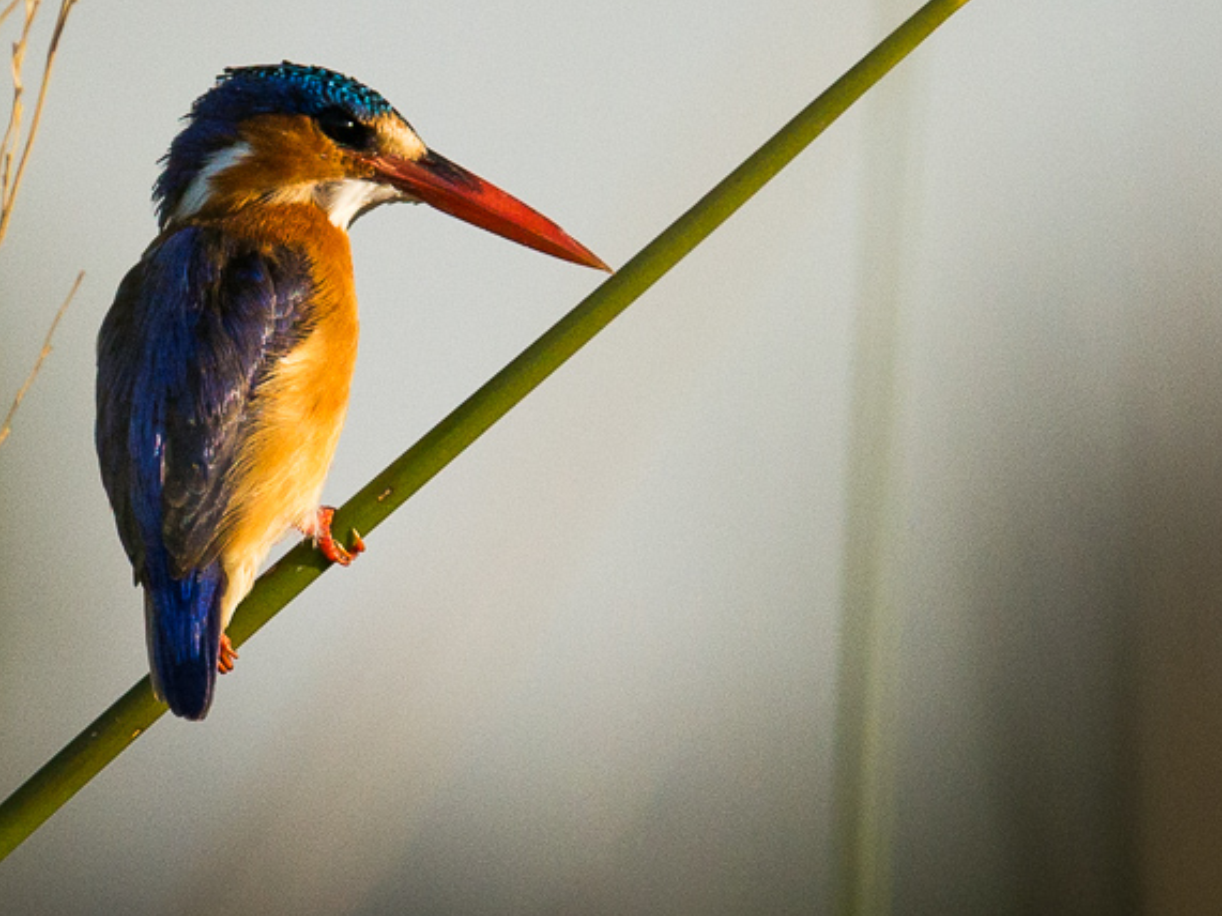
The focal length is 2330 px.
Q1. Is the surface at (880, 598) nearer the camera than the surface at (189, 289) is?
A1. yes

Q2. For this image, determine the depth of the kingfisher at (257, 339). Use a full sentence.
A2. Relative to the camera, the kingfisher at (257, 339) sits at a depth of 12.3in.

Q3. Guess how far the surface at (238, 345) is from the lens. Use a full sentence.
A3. In this image, the depth of the surface at (238, 345) is roughly 12.2in.

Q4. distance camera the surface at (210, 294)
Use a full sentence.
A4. The range from the camera to the surface at (210, 294) is 12.4in.

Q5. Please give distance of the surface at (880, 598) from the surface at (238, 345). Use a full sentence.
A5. The real-world distance between the surface at (880, 598) and the surface at (238, 345) is approximately 4.8in.

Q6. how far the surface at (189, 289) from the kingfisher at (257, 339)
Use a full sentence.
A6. A string stretched from the surface at (189, 289) to the kingfisher at (257, 339) would measure 0.5in.

